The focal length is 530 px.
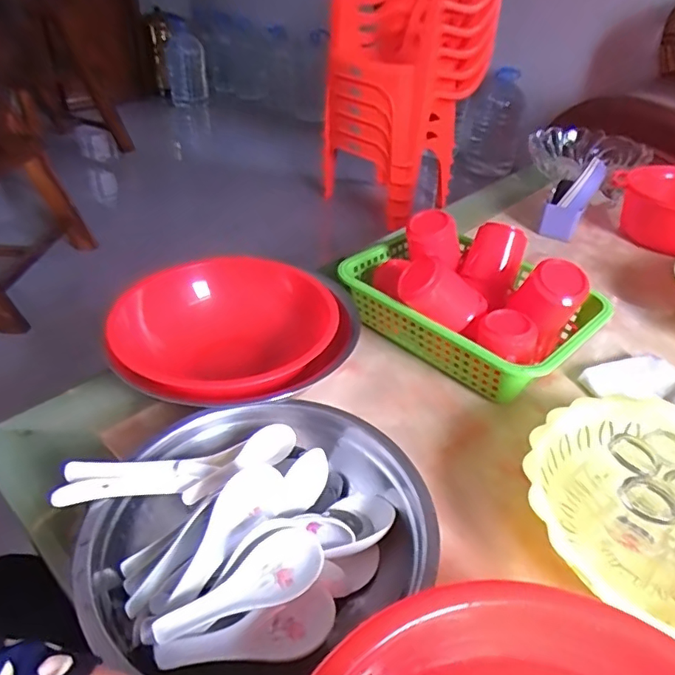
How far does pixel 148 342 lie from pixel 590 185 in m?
0.767

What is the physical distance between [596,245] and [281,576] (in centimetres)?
82.4

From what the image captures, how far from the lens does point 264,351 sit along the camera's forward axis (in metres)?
0.713

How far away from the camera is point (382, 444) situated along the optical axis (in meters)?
0.493

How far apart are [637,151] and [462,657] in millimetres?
1098

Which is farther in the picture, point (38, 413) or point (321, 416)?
point (38, 413)

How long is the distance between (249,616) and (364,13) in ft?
7.197

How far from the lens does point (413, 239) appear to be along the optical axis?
0.703 m

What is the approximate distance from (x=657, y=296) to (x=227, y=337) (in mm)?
661

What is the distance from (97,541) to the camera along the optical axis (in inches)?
16.00

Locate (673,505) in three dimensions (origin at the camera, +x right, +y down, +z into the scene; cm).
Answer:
(24.7, 12.3, 39.0)

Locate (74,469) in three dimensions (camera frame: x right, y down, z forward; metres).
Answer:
(-0.212, 0.106, 0.429)

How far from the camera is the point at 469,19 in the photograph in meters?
1.876

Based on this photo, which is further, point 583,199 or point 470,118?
point 470,118

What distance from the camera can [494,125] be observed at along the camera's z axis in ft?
8.768

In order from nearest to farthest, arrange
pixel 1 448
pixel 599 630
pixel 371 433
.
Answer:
pixel 599 630 → pixel 371 433 → pixel 1 448

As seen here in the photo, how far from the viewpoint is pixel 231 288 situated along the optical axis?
2.229 feet

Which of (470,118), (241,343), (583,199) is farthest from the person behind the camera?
(470,118)

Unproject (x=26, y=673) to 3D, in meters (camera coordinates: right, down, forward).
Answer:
(-0.149, 0.161, 0.254)

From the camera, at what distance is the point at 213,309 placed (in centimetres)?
67.9

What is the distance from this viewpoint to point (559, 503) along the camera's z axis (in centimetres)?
49.4

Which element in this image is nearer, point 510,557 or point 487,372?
point 510,557

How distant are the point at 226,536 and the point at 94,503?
0.107 meters
